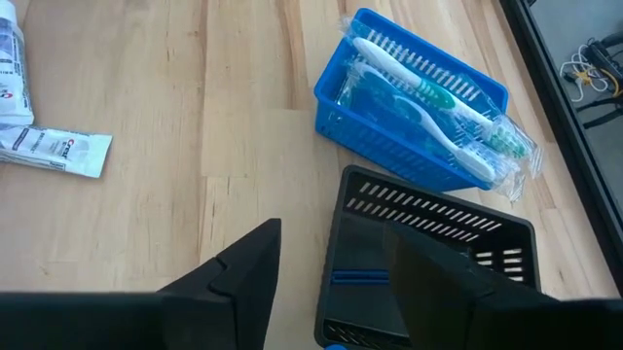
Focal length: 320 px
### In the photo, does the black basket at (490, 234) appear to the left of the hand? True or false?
False.

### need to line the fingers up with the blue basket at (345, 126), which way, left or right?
right

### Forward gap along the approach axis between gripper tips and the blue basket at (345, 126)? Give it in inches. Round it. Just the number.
6

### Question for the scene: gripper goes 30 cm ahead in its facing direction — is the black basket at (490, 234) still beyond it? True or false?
False.

